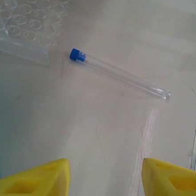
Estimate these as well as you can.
(1) How far into the scene is the loose tube at pixel (119, 78), counting from the camera (centimeters)?
Solution: 26.3cm
(2) Left of the end effector or right of it, where's the loose tube at pixel (119, 78)?
Solution: right
